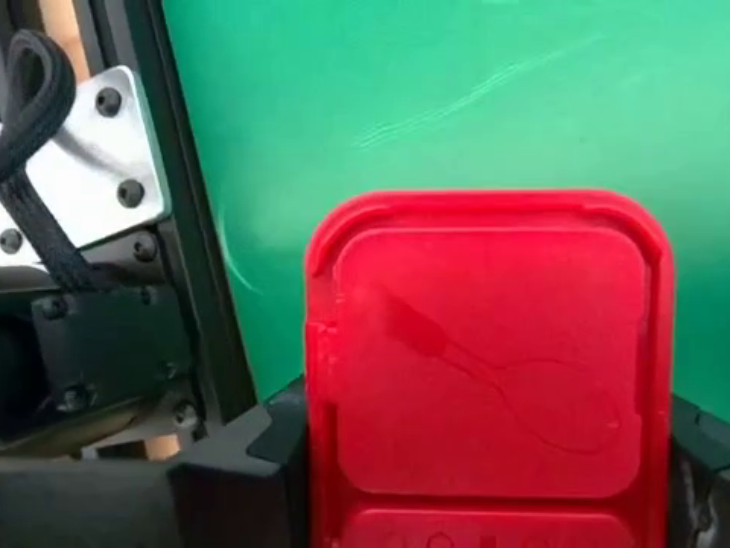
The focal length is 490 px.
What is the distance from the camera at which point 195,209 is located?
17.5cm

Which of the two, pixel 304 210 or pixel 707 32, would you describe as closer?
pixel 707 32

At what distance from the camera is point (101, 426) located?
130 mm

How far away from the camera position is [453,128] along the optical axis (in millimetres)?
151

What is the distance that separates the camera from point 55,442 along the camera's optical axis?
4.71 inches

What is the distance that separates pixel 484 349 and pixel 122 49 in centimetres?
16.5

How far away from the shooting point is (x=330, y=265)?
0.065 meters

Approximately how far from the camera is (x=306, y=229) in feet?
0.558

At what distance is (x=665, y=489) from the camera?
2.29 inches

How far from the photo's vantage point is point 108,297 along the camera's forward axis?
0.449 feet

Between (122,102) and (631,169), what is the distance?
158 millimetres

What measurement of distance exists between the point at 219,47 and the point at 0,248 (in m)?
0.104

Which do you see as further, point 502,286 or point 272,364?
point 272,364

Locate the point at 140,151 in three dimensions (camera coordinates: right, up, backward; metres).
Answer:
(-0.071, 0.039, -0.162)

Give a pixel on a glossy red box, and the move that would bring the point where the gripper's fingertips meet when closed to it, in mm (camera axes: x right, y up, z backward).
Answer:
[485,366], offset (-3, 9, 47)

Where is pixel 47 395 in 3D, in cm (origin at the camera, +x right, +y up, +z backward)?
(-7.3, -2.8, -11.9)

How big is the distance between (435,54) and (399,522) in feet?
0.445

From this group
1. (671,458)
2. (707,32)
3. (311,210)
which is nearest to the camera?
(671,458)
